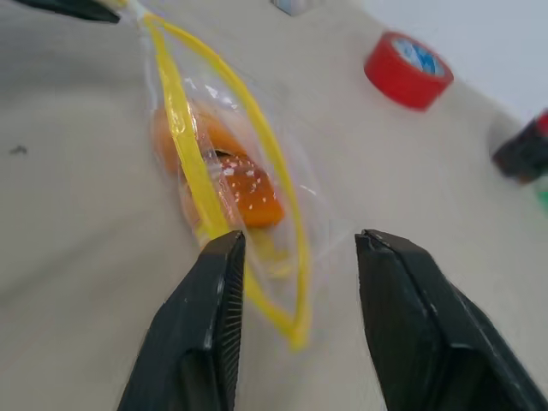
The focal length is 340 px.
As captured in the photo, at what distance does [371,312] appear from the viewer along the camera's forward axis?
83mm

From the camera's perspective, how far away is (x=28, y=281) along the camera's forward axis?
163 mm

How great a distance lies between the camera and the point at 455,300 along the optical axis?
0.06 metres

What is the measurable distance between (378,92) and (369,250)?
40.4cm

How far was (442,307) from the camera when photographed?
0.06 metres

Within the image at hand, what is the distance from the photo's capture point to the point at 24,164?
198 mm

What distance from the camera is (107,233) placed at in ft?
0.63

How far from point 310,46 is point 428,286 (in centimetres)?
44.0

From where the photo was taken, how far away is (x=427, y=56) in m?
0.46

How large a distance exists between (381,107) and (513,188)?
0.19 metres

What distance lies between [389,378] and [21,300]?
0.17 metres

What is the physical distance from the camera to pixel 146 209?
21.0 cm

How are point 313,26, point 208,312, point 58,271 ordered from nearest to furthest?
point 208,312 < point 58,271 < point 313,26

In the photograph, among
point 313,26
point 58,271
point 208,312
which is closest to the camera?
point 208,312

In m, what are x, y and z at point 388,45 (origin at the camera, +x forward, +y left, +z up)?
(0.432, -0.153, 0.204)

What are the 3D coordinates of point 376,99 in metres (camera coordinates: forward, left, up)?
(0.423, -0.134, 0.132)

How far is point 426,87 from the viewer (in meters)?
0.42

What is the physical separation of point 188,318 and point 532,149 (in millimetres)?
475

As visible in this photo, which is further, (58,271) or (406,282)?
(58,271)

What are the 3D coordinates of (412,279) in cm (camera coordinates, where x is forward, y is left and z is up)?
(6.6, -2.8, -1.5)

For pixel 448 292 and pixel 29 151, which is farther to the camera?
pixel 29 151

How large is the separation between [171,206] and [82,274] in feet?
0.21
